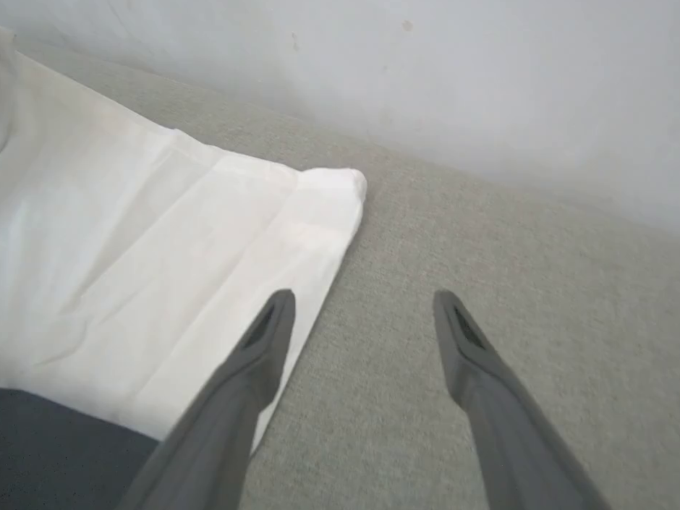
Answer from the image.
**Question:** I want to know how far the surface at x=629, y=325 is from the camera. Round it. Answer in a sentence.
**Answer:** Relative to the camera, the surface at x=629, y=325 sits at a depth of 23 cm.

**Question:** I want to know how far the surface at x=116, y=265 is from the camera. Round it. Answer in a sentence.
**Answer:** Relative to the camera, the surface at x=116, y=265 sits at a depth of 24 cm.

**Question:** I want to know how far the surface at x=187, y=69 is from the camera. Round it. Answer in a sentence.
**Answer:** Relative to the camera, the surface at x=187, y=69 sits at a depth of 48 cm.

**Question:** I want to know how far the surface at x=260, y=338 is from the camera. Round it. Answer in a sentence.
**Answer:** Relative to the camera, the surface at x=260, y=338 sits at a depth of 9 cm.

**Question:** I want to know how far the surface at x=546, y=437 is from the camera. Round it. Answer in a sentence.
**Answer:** Relative to the camera, the surface at x=546, y=437 sits at a depth of 6 cm.

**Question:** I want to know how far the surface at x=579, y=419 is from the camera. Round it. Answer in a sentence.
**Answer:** Relative to the camera, the surface at x=579, y=419 sits at a depth of 20 cm.

